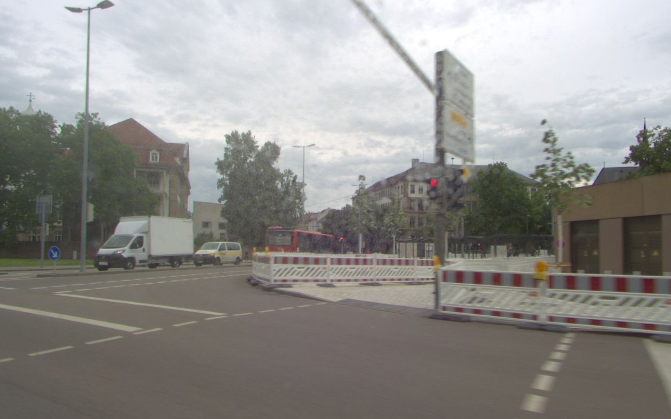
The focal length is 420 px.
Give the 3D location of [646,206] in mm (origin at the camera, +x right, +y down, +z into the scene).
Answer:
(13724, -103, 18102)

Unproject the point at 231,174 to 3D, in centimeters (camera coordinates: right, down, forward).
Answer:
(-1802, -582, 7432)

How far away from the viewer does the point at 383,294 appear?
12925 mm

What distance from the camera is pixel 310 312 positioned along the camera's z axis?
31.4 ft

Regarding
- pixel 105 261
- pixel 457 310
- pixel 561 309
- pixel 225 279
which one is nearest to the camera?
pixel 457 310

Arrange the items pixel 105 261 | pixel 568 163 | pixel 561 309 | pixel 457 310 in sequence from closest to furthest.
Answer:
pixel 457 310 < pixel 561 309 < pixel 568 163 < pixel 105 261

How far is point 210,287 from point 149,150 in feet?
218

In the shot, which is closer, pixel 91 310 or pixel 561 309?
pixel 91 310

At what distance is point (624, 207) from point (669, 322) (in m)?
13.3

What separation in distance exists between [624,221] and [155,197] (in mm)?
60279

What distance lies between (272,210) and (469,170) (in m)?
68.3

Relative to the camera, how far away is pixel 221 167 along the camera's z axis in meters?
75.9

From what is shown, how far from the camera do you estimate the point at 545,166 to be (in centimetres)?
1438

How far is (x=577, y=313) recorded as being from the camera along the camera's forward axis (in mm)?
9431

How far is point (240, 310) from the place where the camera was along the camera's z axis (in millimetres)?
9494

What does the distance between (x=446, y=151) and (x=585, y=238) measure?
1582 centimetres

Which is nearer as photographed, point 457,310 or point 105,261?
point 457,310

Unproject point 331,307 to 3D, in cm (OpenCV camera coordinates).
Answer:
(-10, 245, 1087)

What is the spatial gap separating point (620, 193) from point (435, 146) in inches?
553

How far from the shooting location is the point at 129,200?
2325 inches

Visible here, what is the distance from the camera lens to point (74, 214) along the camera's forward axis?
55.6 metres

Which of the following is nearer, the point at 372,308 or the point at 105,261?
the point at 372,308

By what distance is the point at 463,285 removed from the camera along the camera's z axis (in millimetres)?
8849
